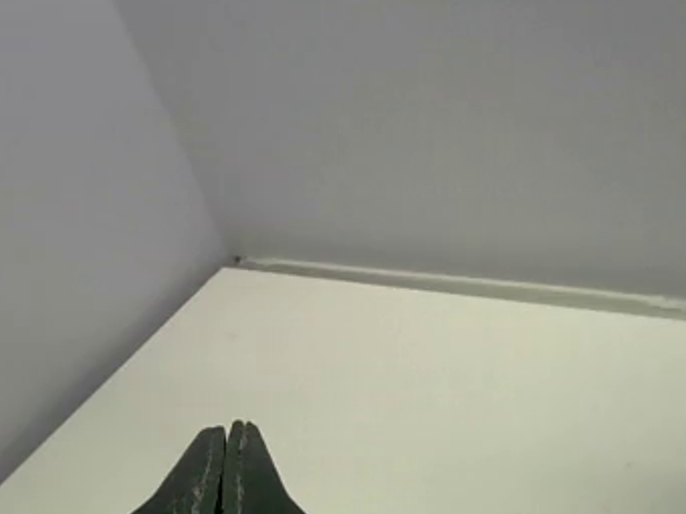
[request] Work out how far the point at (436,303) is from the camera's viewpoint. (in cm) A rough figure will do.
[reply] Approximately 94 centimeters.
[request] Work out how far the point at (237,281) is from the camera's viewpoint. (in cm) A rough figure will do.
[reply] Approximately 112 centimeters.
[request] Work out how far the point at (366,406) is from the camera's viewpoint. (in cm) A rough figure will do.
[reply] Approximately 82 centimeters.
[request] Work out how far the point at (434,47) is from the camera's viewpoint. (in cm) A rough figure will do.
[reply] Approximately 82 centimeters.
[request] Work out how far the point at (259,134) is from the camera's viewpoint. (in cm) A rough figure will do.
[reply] Approximately 105 centimeters.
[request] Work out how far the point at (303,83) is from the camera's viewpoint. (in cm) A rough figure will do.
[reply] Approximately 95 centimeters.
